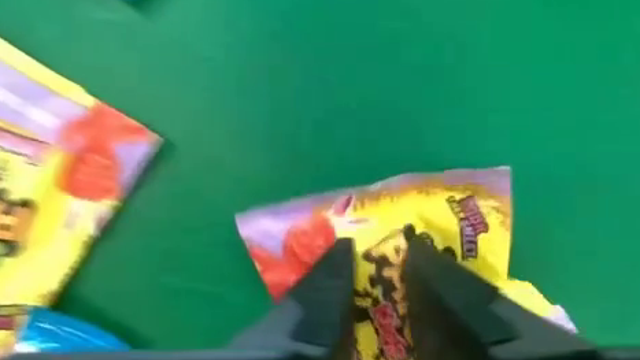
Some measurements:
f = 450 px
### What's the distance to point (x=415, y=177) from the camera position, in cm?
Approximately 11.7 centimetres

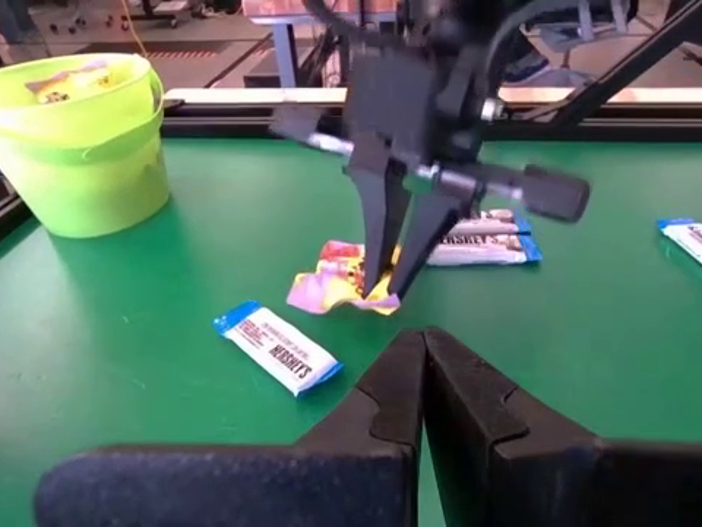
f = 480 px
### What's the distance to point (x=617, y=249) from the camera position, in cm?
Approximately 34.3 centimetres

